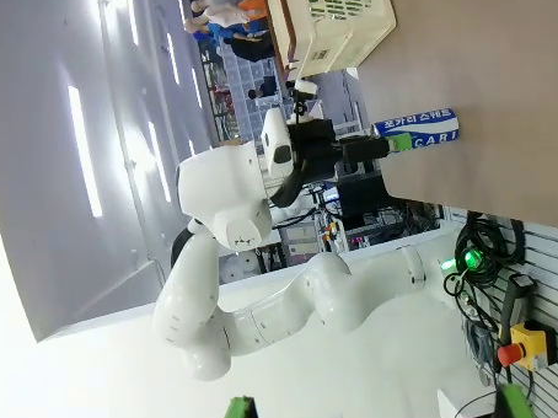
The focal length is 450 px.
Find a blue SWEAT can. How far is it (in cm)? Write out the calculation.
Pixel: (432, 127)
Edges: (413, 114), (420, 147)
Span in the image = sqrt((420 - 413)**2 + (147 - 114)**2) = 34 px
Physical span ~ 5.0 cm
Depth = focal length * physical span / span in the image = 450 * 5.0 / 34 = 66.2 cm
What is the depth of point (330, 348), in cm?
206.8
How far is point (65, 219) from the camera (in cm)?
252.9
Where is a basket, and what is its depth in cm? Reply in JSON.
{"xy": [347, 16], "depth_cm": 74.4}
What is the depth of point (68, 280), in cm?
243.3
